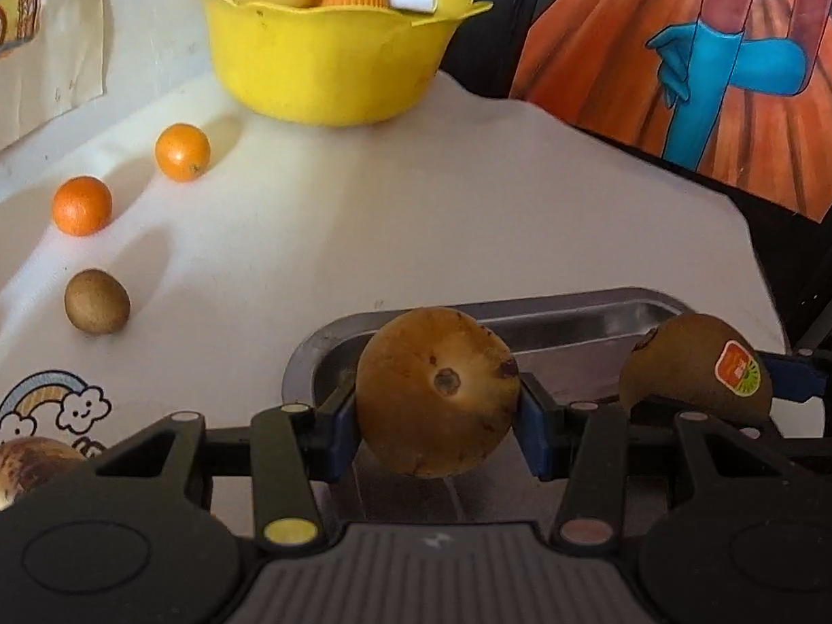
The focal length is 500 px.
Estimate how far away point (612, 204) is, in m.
0.352
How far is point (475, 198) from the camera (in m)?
0.315
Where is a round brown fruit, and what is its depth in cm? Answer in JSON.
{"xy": [439, 382], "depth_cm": 12.4}
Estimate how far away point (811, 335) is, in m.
0.815
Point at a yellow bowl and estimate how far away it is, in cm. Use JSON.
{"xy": [325, 66], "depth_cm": 28.1}
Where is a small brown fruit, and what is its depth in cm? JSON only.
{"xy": [95, 302], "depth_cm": 16.6}
